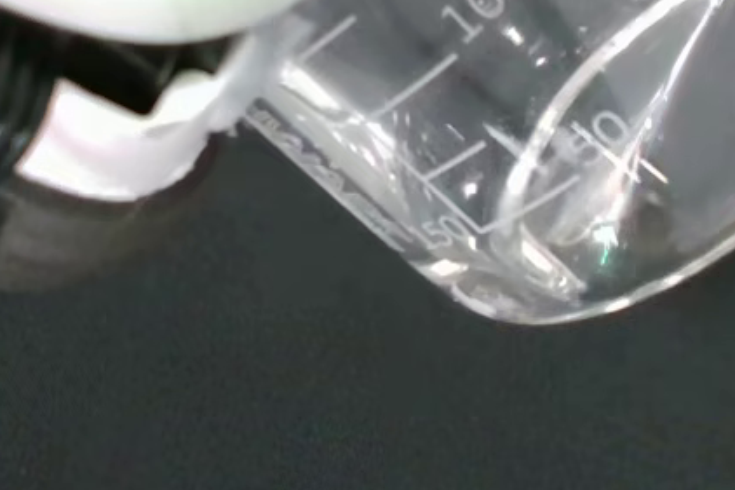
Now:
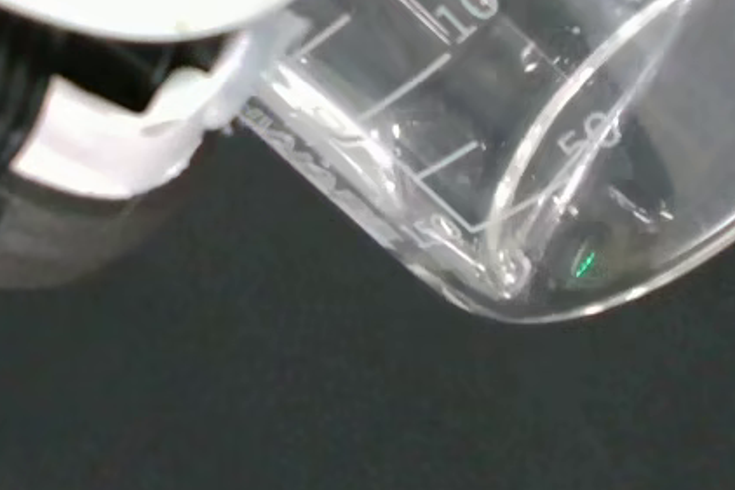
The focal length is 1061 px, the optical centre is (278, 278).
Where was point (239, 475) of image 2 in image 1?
out of view
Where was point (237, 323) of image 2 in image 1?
[296, 398]
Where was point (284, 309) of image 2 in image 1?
[347, 381]
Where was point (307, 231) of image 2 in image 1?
[368, 296]
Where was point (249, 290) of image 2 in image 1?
[308, 362]
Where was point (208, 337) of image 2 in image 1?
[264, 414]
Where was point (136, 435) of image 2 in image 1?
out of view
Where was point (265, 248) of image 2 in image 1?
[323, 317]
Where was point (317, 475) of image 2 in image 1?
out of view
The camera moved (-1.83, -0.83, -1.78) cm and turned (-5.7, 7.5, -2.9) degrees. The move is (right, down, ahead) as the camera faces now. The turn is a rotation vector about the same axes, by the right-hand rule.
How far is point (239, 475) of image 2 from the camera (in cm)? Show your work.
In image 1: out of view, so can't triangulate
Estimated depth ≈ 25.0 cm
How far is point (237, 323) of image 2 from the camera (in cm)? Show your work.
In image 1: (296, 398)
Lens distortion: small
With the camera's turn undone = (296, 398) rotated by (5.7, -7.5, 2.9) degrees = (153, 290)
Parallax in x = 153 − 237 = -84 px
Pixels from centre = 153 − 278 = -125 px
Depth = (focal length × move right − pixels from centre × move ahead) ÷ parallax = (1061 × (-1.83) − (-125) × (-1.78)) ÷ (-84) = (-1941.63 − 222.5) ÷ (-84) = -2164.13 ÷ (-84) = 25.8 cm
